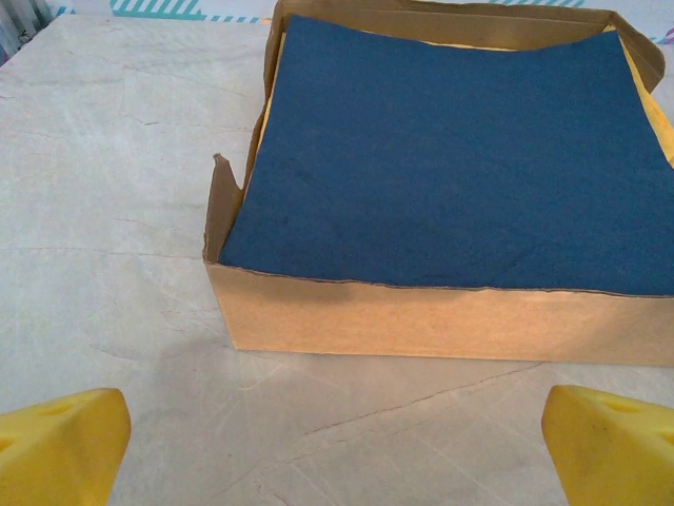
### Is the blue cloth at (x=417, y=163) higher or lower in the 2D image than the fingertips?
higher

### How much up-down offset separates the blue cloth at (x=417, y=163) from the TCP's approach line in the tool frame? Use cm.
up by 2.5 cm

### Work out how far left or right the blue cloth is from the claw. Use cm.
right by 4.0 cm

